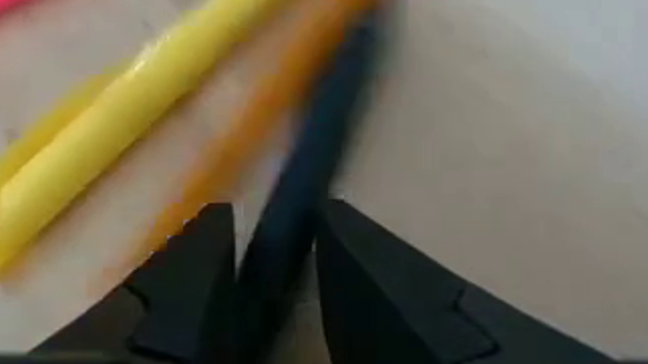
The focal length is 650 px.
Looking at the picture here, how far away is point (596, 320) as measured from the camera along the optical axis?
109 mm

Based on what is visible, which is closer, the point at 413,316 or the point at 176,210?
the point at 413,316

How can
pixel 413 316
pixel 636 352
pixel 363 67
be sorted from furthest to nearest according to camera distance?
pixel 363 67
pixel 636 352
pixel 413 316

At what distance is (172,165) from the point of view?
12.5cm

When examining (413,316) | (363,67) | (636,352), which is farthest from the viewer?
(363,67)

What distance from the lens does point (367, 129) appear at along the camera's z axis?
0.12 meters

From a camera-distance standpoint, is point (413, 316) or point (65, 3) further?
point (65, 3)

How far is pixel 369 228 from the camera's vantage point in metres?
0.10

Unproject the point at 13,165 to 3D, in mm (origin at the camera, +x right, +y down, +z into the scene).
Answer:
(-62, -3, 124)

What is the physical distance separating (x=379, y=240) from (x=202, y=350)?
3.5 cm

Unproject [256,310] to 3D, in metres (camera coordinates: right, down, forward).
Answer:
(-0.011, 0.020, 0.104)

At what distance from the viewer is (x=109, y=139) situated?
0.400ft

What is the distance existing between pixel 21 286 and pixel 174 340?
0.07 metres

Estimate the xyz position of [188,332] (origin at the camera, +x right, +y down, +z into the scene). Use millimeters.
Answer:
(-13, 15, 63)

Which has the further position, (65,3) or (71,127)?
(65,3)

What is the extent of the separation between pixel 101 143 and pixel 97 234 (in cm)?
1.7

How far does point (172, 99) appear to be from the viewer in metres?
0.13

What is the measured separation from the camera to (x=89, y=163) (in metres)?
0.12

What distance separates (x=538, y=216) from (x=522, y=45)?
0.03 meters

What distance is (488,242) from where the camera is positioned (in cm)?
11.4

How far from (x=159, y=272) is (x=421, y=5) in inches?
3.22

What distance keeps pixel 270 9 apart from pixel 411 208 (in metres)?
0.05

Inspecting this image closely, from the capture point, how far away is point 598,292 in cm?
11.0
